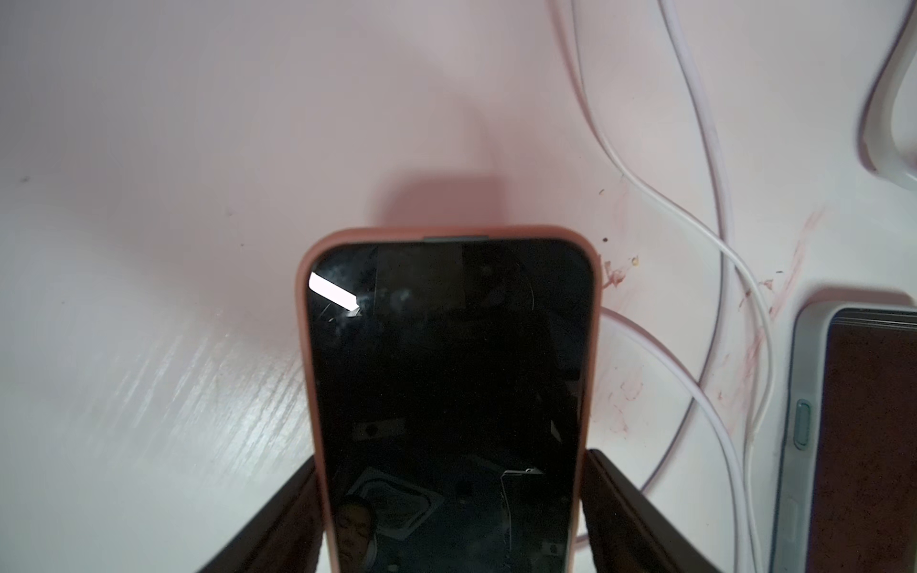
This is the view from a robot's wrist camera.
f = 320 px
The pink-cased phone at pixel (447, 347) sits 4.1 cm from the gripper's fingertips.
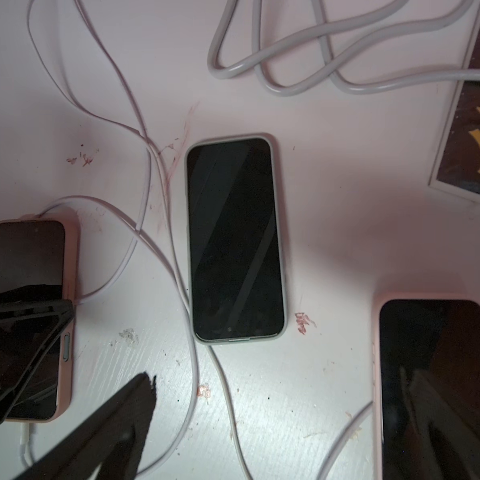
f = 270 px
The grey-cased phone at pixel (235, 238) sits 13.2 cm from the gripper's fingertips.
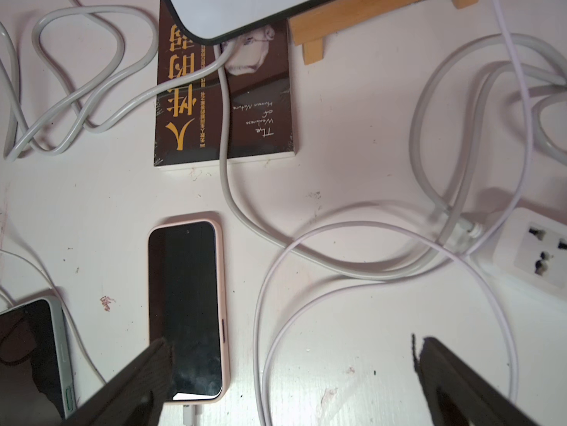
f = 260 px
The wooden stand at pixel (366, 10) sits 24.6 cm from the gripper's fingertips.
